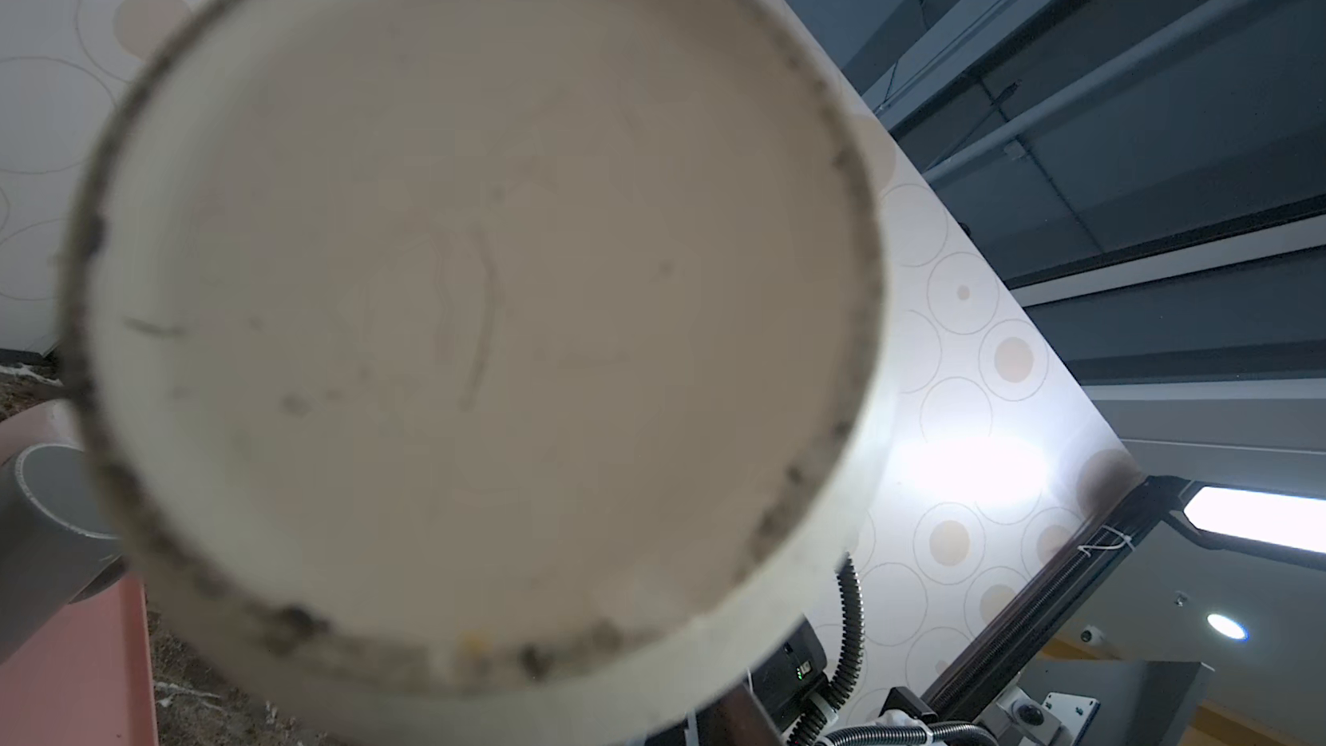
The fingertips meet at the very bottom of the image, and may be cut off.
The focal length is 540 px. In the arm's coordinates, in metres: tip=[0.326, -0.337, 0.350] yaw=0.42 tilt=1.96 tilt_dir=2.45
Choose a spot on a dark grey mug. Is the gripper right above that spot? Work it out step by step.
Dark grey mug: pixel (25, 542)
Going straight down, the gripper lands: below the picture
Gap right in the picture ≈ -0.222 m
Gap up in the picture ≈ 0.207 m
Picture right, in the arm's axes = (cos(yaw), sin(yaw)) = (cos(0.42), sin(0.42)) = (0.913, 0.408)
Picture up, in the arm's axes = (-sin(yaw), cos(yaw)) = (-0.408, 0.913)
Move = gap right × picture right + gap up × picture up = -0.222 × (0.913, 0.408) + 0.207 × (-0.408, 0.913) = (-0.287, 0.098) m
Goal = tip + move = (0.326, -0.337) + (-0.287, 0.098) = (0.039, -0.239) m
Length of the move = √((-0.287)² + 0.098²) = 0.303 m
Lined up (within 0.02 m)? 0.303 ≥ 0.02, so no
